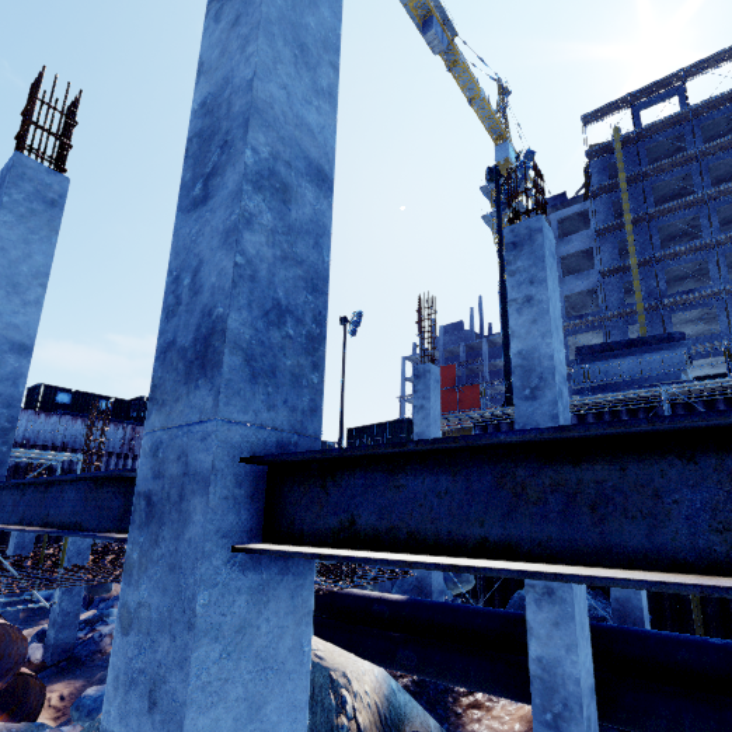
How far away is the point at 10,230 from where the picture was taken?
5935mm

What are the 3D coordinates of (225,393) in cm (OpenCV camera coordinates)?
(-58, 13, 193)

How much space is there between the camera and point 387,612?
9198 mm

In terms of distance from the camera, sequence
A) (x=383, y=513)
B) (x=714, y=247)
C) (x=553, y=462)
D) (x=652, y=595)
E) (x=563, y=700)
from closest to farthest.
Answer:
1. (x=553, y=462)
2. (x=383, y=513)
3. (x=563, y=700)
4. (x=652, y=595)
5. (x=714, y=247)

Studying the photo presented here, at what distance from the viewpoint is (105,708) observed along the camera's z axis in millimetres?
1851

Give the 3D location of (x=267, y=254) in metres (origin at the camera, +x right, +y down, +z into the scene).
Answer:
(-0.47, -0.53, 2.27)

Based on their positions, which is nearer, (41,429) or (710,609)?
(710,609)

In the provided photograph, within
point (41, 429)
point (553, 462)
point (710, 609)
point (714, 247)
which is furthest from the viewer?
point (714, 247)

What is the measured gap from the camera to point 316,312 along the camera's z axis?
8.08 feet

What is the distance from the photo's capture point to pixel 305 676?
1.95 meters

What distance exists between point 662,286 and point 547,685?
38.8 m

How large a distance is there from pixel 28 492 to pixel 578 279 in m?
43.2

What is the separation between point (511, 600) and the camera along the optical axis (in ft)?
41.2

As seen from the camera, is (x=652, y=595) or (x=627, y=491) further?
(x=652, y=595)

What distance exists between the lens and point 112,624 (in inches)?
587

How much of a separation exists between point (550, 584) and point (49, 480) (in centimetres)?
532

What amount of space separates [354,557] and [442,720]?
33.0ft

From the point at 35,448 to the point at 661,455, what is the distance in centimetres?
3227

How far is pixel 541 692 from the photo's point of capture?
16.5ft

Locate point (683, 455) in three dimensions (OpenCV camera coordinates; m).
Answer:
(0.79, 0.22, 1.04)

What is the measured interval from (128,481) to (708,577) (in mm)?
2905

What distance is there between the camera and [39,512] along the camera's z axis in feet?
11.7

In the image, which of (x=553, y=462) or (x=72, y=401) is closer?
(x=553, y=462)
